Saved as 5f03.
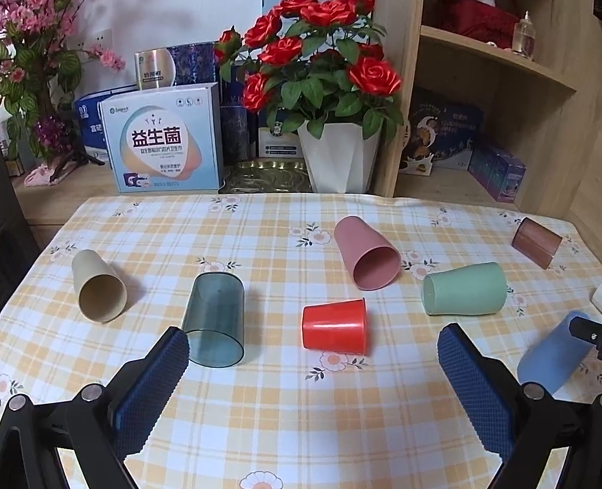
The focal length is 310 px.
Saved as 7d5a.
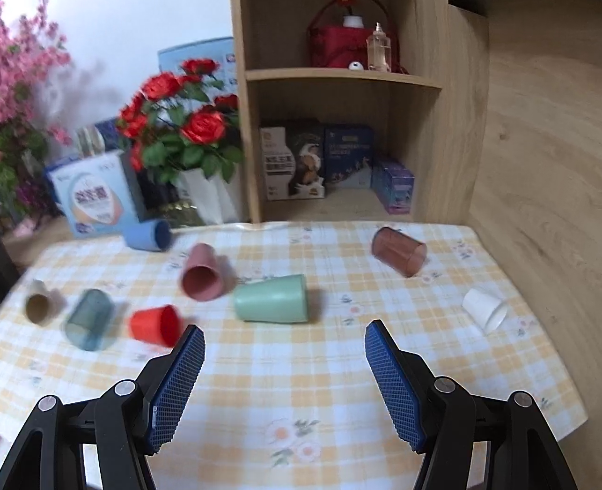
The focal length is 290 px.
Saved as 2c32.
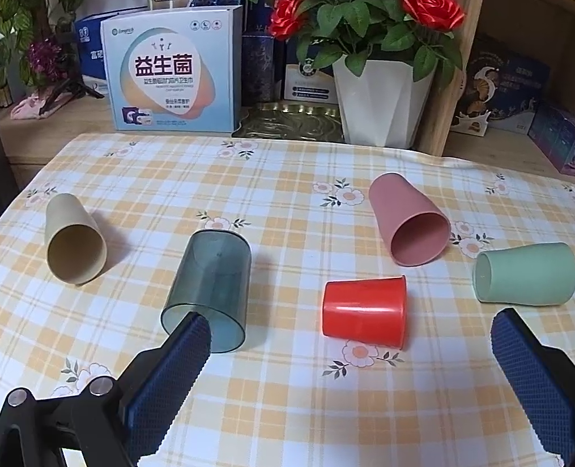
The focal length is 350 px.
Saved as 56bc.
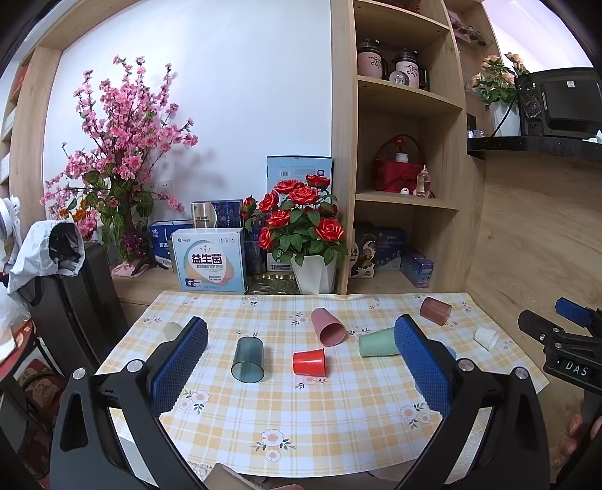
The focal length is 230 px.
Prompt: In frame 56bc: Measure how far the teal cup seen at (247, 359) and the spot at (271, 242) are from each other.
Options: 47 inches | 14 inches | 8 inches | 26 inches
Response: 14 inches

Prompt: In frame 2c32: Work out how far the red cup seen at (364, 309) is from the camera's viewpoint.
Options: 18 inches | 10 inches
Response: 10 inches

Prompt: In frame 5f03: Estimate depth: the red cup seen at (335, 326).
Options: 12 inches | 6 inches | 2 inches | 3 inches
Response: 12 inches

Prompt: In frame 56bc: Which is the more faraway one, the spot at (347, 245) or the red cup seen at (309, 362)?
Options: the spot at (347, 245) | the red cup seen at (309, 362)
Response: the spot at (347, 245)

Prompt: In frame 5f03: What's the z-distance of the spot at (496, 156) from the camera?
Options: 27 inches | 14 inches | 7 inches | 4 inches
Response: 27 inches

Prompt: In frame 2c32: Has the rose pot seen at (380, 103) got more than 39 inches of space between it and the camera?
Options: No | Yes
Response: No

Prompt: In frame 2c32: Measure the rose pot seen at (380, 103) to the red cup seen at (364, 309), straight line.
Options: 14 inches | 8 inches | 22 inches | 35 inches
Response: 14 inches

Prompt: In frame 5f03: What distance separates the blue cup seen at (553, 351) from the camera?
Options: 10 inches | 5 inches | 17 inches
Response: 10 inches

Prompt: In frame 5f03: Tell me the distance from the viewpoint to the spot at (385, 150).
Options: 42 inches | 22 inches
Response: 22 inches

